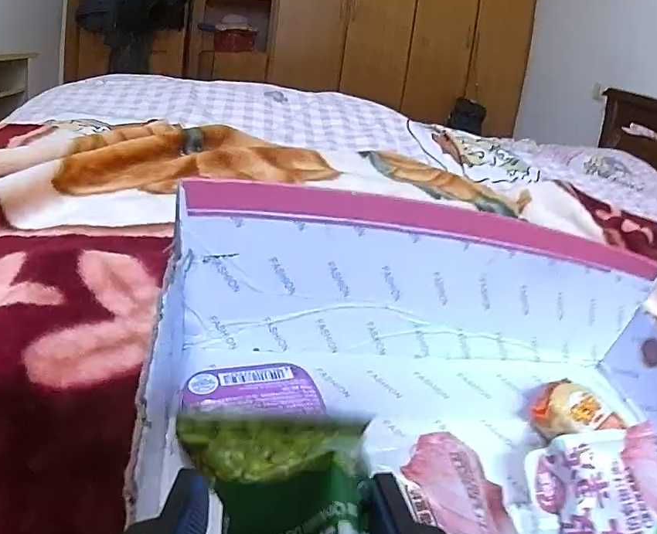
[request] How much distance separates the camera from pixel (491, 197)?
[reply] 26.5 inches
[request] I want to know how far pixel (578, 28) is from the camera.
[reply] 88.4 inches
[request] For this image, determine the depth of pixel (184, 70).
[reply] 115.9 inches
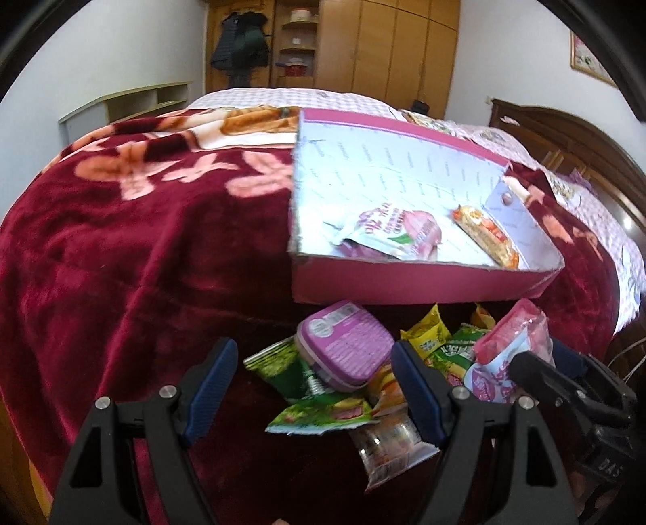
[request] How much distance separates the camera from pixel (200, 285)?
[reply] 6.4 inches
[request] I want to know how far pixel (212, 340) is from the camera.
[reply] 5.8 inches
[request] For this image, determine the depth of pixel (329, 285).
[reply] 5.9 inches
